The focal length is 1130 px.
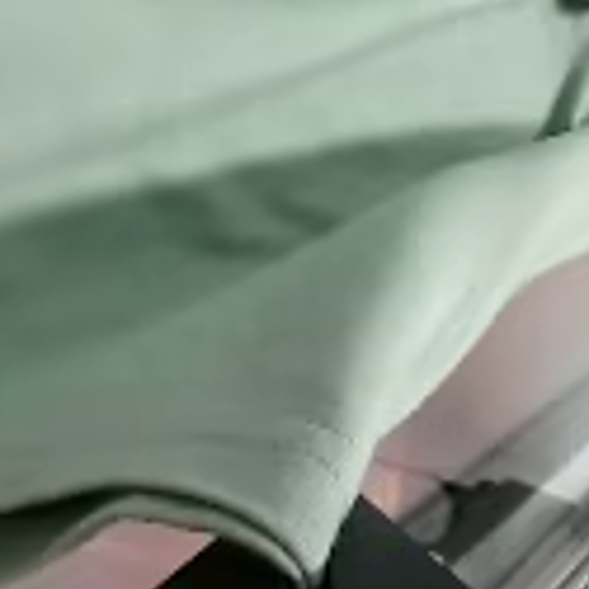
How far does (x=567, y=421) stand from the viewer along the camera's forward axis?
0.717m

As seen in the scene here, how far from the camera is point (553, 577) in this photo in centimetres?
70.6

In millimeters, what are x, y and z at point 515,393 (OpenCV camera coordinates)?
(126, 56, 639)

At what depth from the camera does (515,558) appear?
0.650 meters

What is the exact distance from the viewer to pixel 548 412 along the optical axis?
2.276 feet

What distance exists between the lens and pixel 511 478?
65.0 cm

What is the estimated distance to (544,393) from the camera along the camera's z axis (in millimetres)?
679

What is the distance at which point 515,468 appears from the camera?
25.82 inches

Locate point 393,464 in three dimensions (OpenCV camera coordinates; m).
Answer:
(0.047, 0.081, 0.536)

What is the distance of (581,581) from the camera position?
28.63 inches

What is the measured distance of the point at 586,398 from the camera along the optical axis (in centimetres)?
74.0
